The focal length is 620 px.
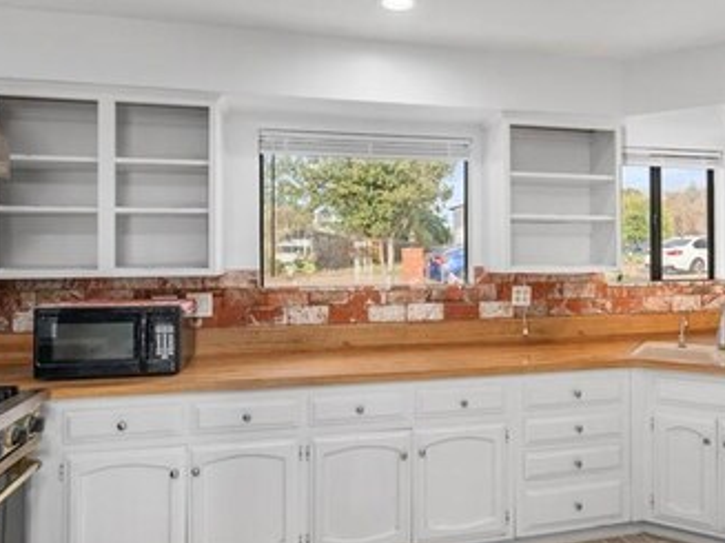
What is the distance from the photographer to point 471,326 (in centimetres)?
342

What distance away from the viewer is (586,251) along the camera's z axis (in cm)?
351

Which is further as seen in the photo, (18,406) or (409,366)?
(409,366)

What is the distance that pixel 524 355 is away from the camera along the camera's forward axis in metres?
3.04

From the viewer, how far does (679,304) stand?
3626 millimetres

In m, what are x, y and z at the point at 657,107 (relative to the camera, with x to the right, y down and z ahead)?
(1.59, -0.88, 3.14)

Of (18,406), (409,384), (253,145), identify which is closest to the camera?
(18,406)

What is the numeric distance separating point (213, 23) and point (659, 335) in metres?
2.97

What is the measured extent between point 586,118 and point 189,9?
6.74 feet

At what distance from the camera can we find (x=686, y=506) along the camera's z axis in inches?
110

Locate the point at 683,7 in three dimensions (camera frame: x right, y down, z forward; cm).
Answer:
(138, -113, 247)

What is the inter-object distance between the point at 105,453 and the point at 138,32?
180cm

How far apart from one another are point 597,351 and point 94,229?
2.55 metres

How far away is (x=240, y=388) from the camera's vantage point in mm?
2613

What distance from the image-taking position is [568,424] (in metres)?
2.85

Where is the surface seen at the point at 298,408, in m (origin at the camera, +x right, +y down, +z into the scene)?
(-0.25, 0.58, 2.66)

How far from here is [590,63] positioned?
321cm

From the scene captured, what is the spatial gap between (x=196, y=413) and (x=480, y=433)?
4.03 ft

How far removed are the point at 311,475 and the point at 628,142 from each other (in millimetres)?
2717

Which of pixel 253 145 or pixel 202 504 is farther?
pixel 253 145

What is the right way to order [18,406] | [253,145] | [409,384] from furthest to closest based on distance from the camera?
[253,145]
[409,384]
[18,406]

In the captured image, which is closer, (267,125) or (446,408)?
(446,408)

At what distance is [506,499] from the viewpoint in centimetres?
281
